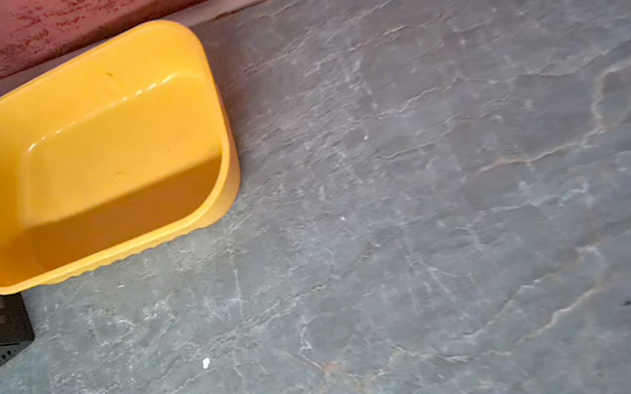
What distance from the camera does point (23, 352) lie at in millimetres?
377

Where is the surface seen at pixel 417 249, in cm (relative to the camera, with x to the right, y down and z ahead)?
(6.9, 3.4, 34.9)

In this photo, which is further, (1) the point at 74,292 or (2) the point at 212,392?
(1) the point at 74,292

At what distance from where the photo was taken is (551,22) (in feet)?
1.20

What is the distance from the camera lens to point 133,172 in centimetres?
39.2

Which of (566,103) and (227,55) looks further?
(227,55)

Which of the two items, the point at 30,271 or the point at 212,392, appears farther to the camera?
the point at 30,271

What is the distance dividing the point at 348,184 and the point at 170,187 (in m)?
0.15

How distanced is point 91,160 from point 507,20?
36.8 cm

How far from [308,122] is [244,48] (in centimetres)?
9.1

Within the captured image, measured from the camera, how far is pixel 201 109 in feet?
1.28

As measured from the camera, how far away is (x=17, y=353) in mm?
377

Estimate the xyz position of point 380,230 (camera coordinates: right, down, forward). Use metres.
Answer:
(0.045, 0.022, 0.354)

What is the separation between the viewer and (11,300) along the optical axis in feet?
1.23

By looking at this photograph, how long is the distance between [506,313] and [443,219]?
2.67 inches

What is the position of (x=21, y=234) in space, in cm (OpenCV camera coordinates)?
(-28.2, 3.4, 39.3)

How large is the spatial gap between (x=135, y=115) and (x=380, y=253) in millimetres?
245

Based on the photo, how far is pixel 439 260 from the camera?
1.131 ft

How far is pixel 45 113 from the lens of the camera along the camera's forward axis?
385 millimetres

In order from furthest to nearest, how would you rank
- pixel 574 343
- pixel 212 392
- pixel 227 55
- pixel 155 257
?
pixel 227 55 > pixel 155 257 > pixel 212 392 > pixel 574 343

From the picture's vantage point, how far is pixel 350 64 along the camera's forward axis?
1.254 feet

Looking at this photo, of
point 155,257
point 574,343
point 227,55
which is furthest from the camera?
point 227,55

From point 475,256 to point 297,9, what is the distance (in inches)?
9.30
